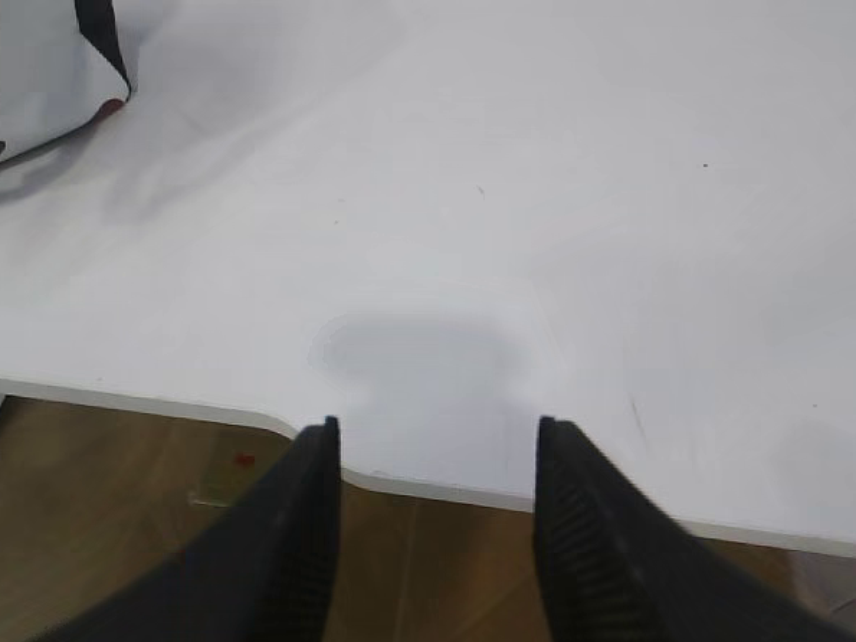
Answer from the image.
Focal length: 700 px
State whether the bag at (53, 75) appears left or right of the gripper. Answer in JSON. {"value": "left"}
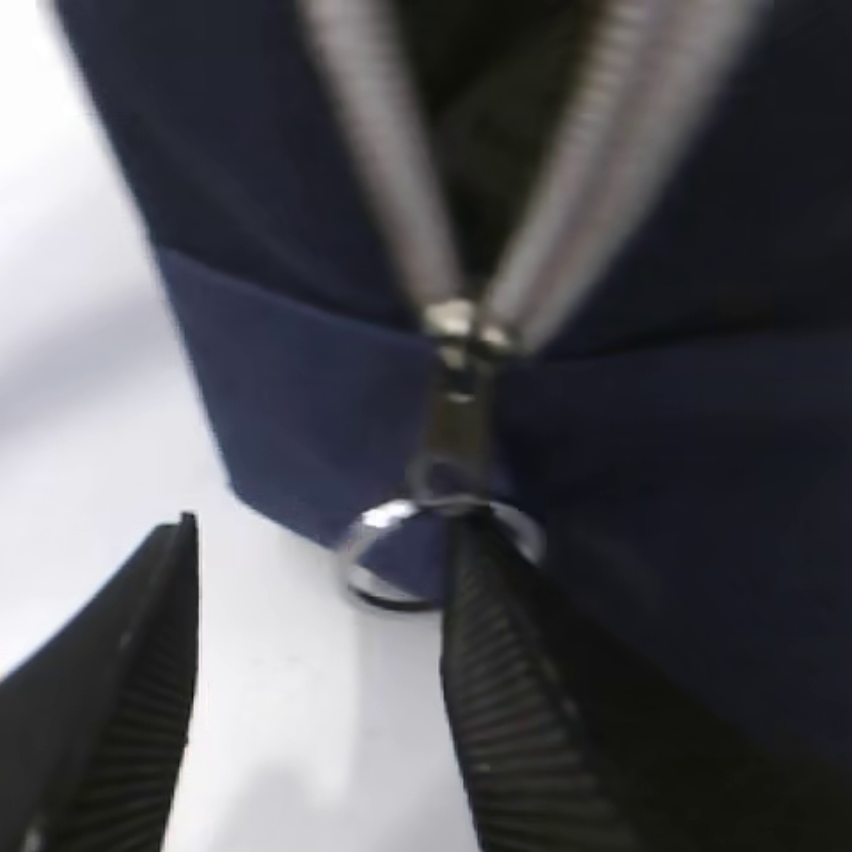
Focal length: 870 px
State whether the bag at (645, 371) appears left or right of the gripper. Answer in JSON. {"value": "right"}
